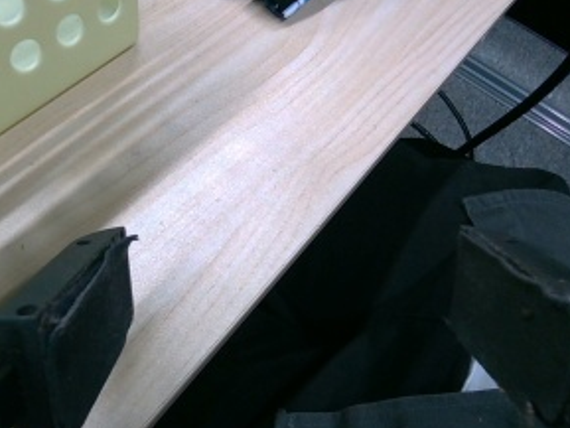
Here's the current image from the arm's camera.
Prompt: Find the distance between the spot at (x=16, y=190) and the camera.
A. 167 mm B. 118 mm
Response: B

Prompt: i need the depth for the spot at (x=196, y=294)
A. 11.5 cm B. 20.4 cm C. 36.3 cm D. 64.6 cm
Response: A

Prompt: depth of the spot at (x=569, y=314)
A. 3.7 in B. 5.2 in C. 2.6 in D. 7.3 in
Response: C

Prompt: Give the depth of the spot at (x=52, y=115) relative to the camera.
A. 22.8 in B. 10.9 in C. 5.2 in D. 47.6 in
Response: C

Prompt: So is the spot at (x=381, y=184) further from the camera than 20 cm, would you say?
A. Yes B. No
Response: A

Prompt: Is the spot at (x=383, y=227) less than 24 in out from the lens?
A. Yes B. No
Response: A

